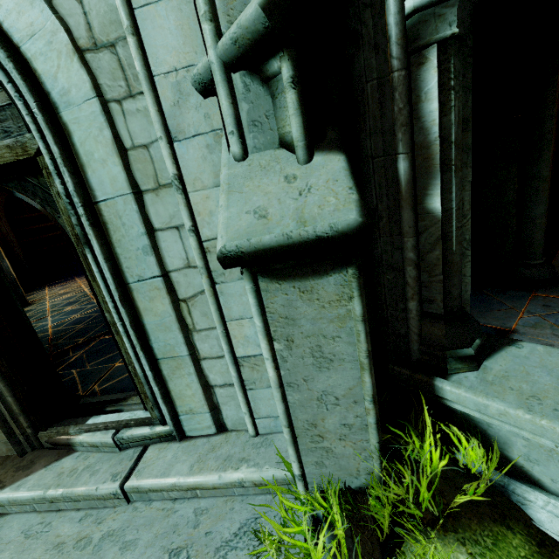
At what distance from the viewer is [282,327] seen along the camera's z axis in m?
1.52

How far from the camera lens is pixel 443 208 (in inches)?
67.6

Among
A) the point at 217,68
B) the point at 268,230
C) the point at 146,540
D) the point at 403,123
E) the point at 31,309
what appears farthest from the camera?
the point at 31,309

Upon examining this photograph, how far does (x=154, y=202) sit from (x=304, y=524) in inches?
91.5

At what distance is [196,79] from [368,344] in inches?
67.9

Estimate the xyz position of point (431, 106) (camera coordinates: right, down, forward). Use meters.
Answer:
(0.86, -0.97, 1.57)

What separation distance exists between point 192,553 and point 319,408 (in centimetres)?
148

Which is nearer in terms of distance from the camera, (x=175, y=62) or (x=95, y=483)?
(x=175, y=62)

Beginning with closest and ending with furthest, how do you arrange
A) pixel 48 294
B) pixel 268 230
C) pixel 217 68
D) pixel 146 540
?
1. pixel 268 230
2. pixel 217 68
3. pixel 146 540
4. pixel 48 294

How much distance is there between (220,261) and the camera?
125 cm

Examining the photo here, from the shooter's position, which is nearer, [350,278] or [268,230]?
[268,230]

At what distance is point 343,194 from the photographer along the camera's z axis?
1.23 metres

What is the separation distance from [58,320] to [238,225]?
7.94m

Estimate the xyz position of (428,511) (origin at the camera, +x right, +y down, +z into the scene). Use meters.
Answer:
(0.92, 1.43, 1.72)

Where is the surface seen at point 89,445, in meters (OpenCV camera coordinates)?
(-1.93, 1.68, 2.84)

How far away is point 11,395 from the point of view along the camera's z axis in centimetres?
279

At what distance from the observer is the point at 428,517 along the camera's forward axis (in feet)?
5.58

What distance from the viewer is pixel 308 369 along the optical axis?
1.59 m

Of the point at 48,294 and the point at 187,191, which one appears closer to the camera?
the point at 187,191

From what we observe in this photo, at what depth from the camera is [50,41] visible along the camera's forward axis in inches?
69.1

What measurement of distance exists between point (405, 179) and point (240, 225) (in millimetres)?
1073

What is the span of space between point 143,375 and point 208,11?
2.64 m

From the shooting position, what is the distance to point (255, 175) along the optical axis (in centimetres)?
141
